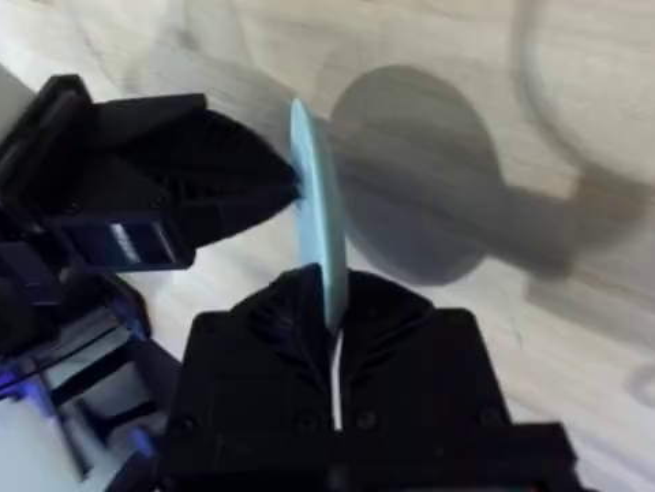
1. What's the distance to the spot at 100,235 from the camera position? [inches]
The camera is 8.0in from the spot at 100,235.
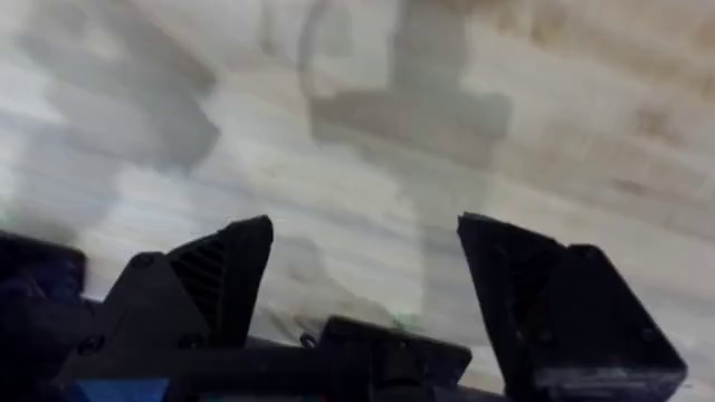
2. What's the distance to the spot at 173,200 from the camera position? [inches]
The camera is 17.7in from the spot at 173,200.
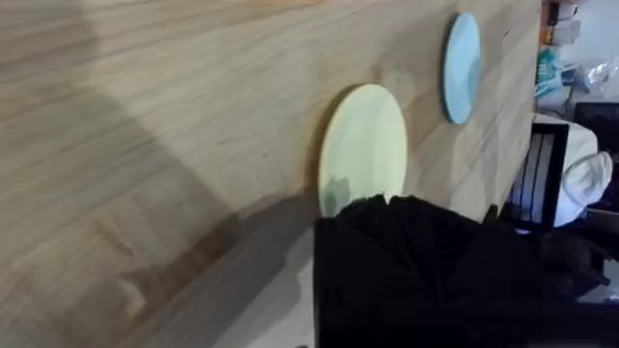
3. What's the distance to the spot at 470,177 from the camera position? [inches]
The camera is 19.3in from the spot at 470,177.
